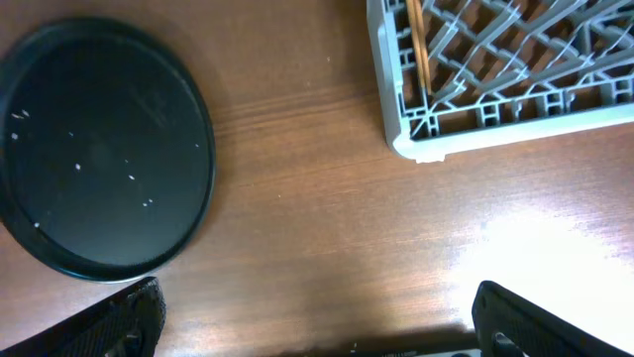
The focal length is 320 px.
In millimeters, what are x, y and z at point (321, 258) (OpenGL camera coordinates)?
(10, -107, -425)

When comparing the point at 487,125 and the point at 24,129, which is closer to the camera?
the point at 487,125

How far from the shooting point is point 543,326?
0.066 m

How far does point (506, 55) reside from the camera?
0.351 meters

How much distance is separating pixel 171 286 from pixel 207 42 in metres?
0.343

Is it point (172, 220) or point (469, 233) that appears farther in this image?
point (172, 220)

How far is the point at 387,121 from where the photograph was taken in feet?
1.180

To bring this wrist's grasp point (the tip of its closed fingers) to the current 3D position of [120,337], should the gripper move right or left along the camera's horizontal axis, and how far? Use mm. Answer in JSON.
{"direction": "left", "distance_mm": 45}

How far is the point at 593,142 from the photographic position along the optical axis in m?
0.364

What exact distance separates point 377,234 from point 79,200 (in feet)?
1.411

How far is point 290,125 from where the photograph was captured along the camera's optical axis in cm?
41.4

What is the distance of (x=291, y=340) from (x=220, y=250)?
159mm

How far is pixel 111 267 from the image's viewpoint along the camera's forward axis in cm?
47.1

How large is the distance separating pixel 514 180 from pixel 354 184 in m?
0.190

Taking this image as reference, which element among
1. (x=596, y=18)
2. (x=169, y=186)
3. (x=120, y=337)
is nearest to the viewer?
(x=120, y=337)

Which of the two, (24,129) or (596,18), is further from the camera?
(24,129)

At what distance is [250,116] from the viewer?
421 mm

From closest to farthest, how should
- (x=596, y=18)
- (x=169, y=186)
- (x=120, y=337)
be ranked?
(x=120, y=337), (x=596, y=18), (x=169, y=186)

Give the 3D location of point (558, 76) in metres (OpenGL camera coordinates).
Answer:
(0.255, 0.105, -0.332)

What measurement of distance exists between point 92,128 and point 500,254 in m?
0.570

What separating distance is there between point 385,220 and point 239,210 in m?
0.195

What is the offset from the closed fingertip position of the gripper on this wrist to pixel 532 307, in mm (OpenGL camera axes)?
(51, 5, 21)

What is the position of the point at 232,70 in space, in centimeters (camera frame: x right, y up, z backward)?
(-10.7, 13.9, -41.9)

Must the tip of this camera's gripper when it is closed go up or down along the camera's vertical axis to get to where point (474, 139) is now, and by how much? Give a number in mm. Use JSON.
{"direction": "up", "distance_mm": 78}

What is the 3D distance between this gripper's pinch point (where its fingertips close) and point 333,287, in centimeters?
35.1

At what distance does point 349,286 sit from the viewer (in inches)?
16.66

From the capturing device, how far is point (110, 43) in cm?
43.4
